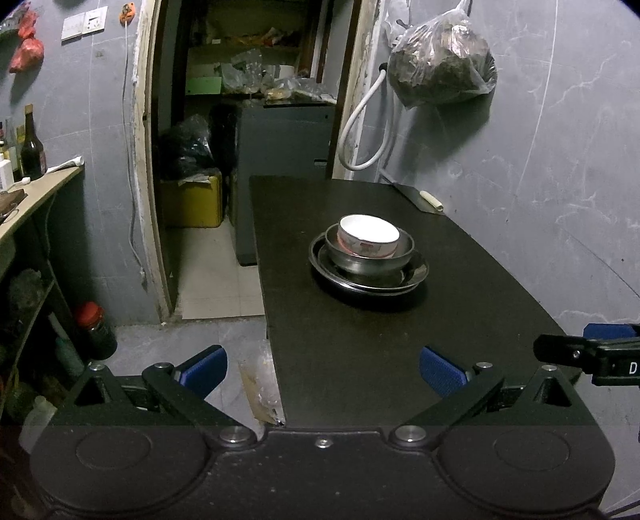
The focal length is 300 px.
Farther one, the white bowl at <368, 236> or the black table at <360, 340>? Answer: The white bowl.
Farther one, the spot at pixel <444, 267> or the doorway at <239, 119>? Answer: The doorway at <239, 119>.
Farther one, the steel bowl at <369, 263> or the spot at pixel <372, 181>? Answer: The spot at pixel <372, 181>.
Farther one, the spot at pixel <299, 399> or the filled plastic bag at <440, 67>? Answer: The filled plastic bag at <440, 67>.
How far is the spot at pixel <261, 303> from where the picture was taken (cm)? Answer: Approximately 142.5cm.
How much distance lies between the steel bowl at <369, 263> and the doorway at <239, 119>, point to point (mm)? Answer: Approximately 1120mm.
